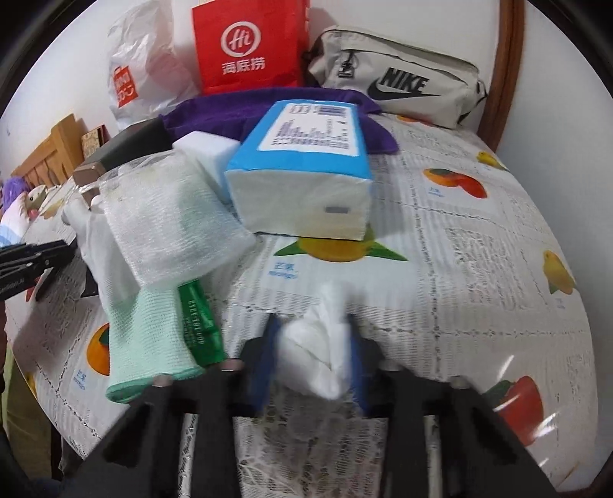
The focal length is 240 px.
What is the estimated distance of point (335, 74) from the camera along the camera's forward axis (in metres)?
0.350

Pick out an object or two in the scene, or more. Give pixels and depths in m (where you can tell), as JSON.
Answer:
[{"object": "clear mesh packet", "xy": [169, 215]}, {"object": "white sponge block", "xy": [207, 153], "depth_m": 0.160}, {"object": "green tube", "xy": [199, 322], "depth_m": 0.121}, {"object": "crumpled white tissue", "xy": [318, 356], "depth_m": 0.107}, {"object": "grey Nike bag", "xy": [395, 81], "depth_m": 0.322}, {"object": "blue tissue pack", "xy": [307, 169], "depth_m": 0.126}]

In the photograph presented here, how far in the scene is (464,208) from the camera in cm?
19.5

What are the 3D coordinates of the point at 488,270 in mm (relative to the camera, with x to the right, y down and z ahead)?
(141, 8, 150)

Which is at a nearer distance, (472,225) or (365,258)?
(365,258)

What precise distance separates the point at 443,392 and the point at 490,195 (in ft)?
0.869

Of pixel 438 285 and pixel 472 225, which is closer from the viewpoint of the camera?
pixel 438 285

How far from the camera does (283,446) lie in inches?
3.41

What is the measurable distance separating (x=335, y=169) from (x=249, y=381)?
11.3cm

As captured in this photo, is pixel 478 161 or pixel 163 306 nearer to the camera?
pixel 163 306

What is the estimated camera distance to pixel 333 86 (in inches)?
14.40

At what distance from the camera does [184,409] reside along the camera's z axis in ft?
0.199

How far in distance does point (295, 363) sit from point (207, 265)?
7.7 cm

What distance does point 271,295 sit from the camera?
138mm

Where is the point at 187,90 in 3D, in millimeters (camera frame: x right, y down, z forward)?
(-287, -393, 382)

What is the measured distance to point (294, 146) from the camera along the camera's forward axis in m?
0.139

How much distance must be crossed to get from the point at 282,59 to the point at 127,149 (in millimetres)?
340

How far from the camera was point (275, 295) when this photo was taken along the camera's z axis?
137 mm
